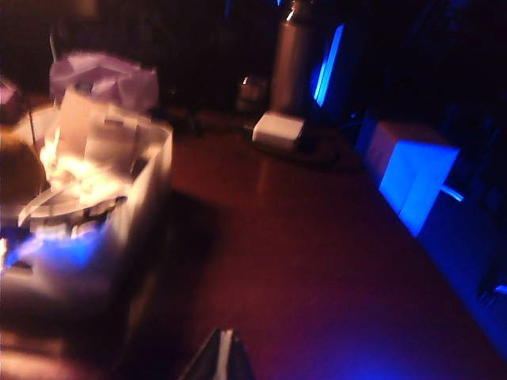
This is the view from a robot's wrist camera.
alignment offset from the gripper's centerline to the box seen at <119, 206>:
10.6cm left, then 7.2cm down
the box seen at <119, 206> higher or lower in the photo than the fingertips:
higher
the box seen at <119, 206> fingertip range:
22.4cm
